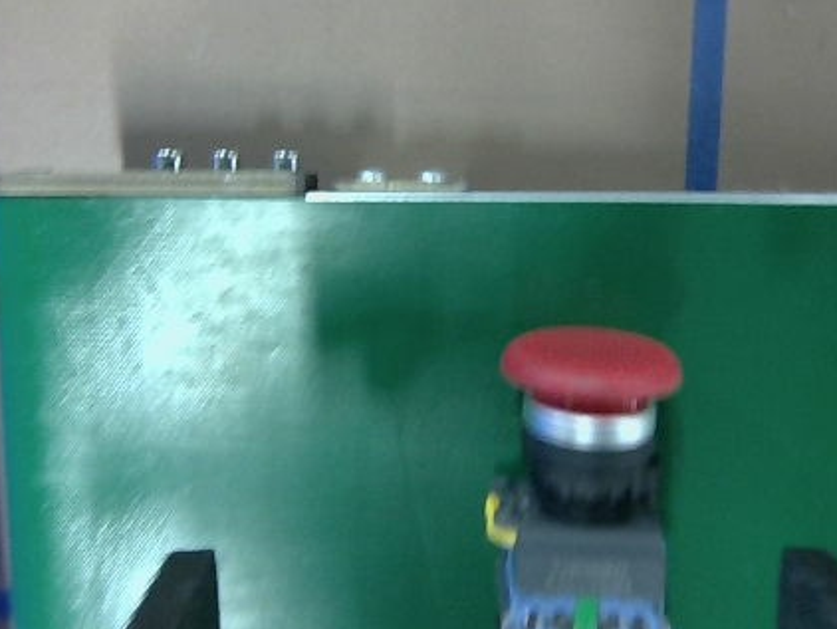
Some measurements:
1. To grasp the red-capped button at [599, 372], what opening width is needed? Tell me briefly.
The true width of the red-capped button at [599, 372] is 21 millimeters.
